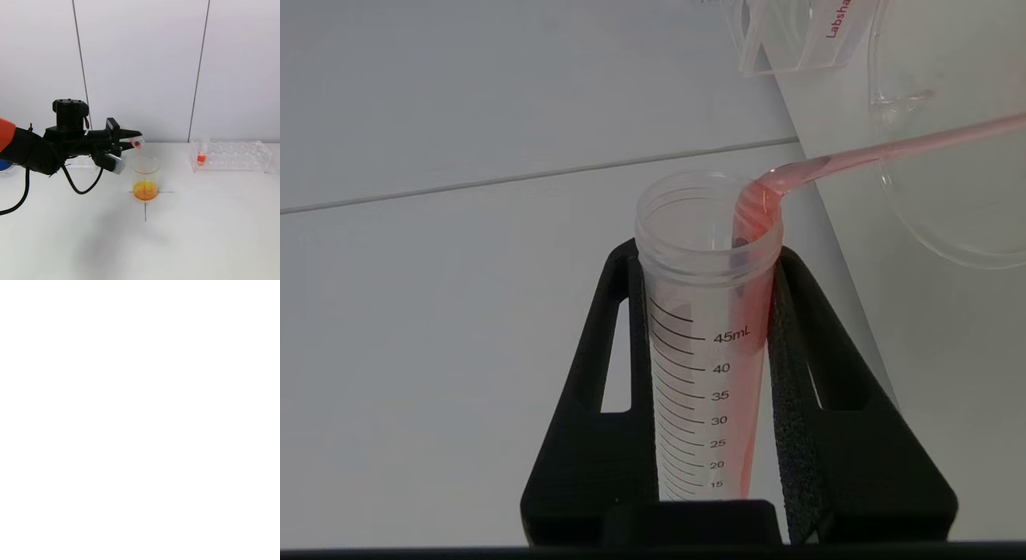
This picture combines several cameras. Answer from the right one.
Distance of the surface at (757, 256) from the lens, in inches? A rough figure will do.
4 inches.
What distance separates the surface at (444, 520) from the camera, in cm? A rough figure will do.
30 centimeters.
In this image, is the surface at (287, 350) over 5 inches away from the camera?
Yes.
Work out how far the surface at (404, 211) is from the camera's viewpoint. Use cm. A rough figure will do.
37 centimeters.
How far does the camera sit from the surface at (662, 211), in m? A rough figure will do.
0.13 meters.
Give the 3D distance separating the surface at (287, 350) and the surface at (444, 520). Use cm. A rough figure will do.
15 centimeters.
